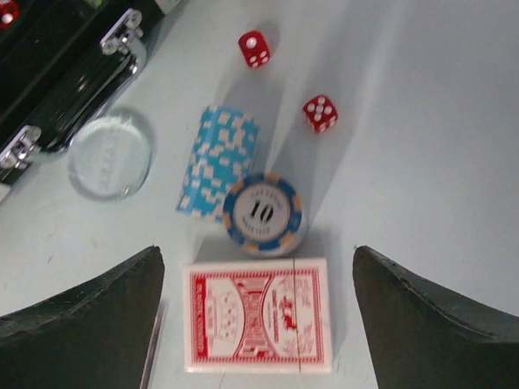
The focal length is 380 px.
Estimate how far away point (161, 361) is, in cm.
25.2
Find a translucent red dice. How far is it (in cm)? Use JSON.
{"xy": [320, 111], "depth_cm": 23.7}
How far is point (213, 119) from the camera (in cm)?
22.5
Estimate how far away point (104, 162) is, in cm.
27.5
